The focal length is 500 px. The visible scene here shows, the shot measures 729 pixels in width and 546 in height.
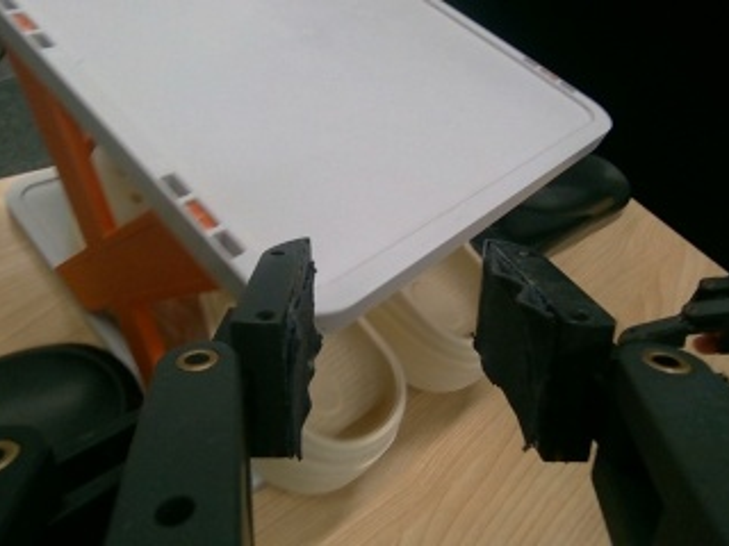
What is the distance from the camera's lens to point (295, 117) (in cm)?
18.6

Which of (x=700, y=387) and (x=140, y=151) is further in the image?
(x=140, y=151)

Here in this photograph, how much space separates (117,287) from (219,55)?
0.356ft

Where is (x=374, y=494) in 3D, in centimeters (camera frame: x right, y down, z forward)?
(0.6, 12.5, 27.8)

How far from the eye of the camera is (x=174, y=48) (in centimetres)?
19.1

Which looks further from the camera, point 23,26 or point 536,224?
point 536,224

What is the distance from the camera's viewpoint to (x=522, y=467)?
319 mm

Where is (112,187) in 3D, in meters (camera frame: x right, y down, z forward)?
(-0.098, -0.033, 0.189)

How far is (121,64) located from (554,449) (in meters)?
0.185

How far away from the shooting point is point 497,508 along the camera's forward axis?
0.297m

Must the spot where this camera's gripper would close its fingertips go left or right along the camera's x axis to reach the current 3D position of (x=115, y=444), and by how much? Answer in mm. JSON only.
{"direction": "left", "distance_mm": 41}

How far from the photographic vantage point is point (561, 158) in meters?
0.227

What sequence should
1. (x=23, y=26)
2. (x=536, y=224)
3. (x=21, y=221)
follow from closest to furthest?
(x=23, y=26) < (x=21, y=221) < (x=536, y=224)

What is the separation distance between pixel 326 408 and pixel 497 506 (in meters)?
0.128

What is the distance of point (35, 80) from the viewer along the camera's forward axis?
0.594 feet

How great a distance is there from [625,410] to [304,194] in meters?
0.117

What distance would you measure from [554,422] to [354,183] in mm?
114

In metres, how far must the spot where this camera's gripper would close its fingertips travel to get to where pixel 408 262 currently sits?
0.045

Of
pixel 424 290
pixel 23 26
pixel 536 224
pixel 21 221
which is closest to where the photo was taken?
pixel 23 26

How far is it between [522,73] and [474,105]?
0.207 feet

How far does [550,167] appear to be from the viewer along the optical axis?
0.717 ft

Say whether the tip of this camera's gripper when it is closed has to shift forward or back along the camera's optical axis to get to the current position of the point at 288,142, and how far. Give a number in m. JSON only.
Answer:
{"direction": "forward", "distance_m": 0.064}

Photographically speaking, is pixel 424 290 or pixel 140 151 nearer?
pixel 140 151

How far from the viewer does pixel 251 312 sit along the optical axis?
0.251 ft

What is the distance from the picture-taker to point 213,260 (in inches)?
5.46

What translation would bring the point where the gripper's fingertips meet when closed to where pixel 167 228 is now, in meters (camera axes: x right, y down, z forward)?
(-0.069, -0.016, 0.042)

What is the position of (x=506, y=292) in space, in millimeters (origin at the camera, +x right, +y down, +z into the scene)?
(26, 4, 91)
